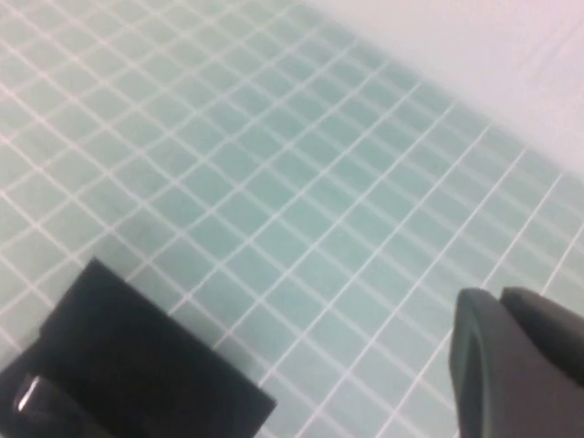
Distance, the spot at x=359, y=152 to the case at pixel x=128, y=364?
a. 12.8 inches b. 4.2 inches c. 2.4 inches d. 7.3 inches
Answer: a. 12.8 inches
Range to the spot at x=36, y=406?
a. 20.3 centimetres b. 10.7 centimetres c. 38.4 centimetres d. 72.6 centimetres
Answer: c. 38.4 centimetres
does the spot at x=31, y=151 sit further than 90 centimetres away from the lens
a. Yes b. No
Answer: b. No
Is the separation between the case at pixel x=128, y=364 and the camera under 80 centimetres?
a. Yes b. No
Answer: a. Yes
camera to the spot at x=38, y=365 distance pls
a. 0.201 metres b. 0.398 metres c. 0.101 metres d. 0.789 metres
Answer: b. 0.398 metres
